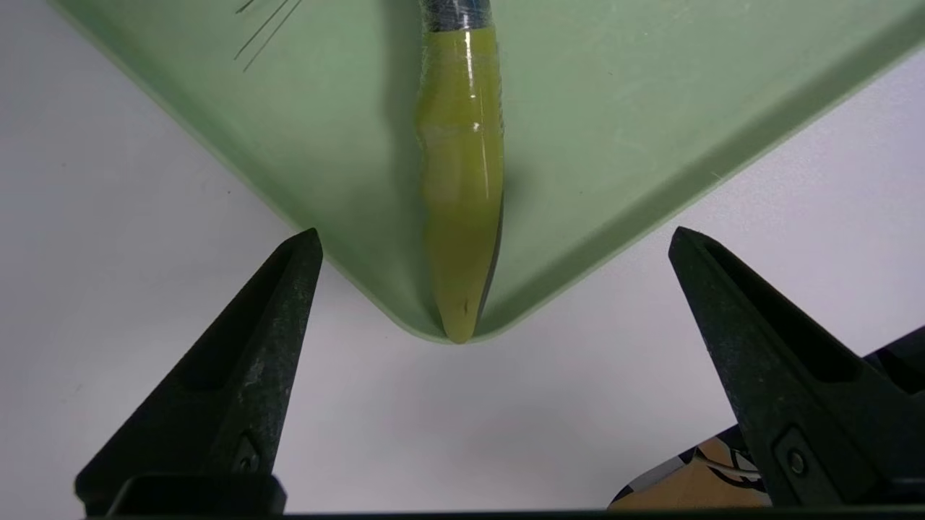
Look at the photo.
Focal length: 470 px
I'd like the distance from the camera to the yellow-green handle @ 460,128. around 14.0 cm
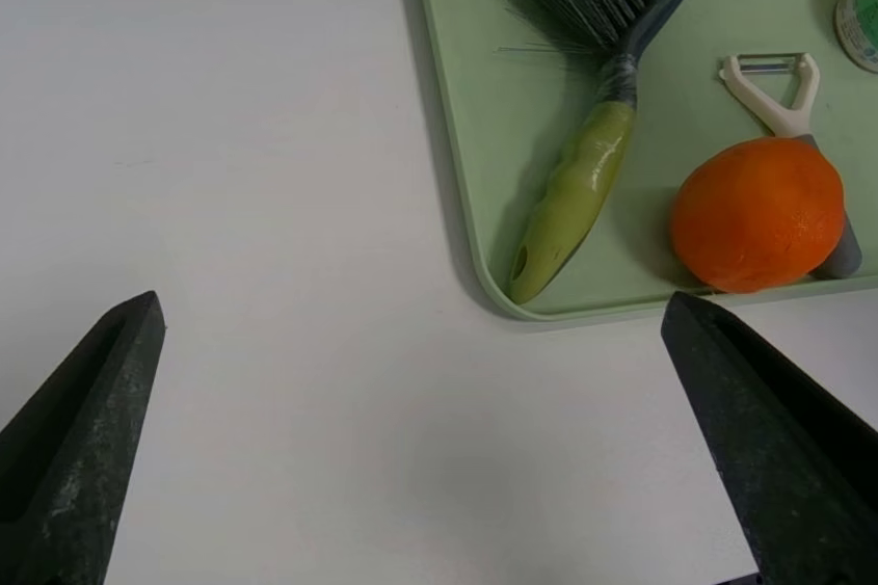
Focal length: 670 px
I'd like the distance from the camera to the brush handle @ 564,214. around 31.8 cm
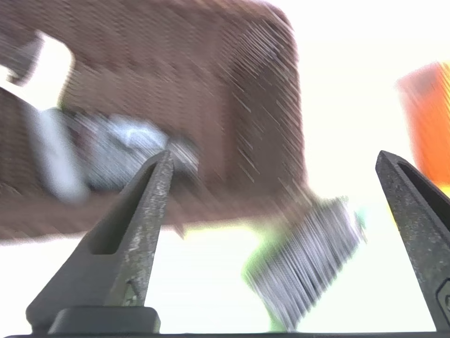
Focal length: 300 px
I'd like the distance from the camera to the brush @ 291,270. around 29.9 cm
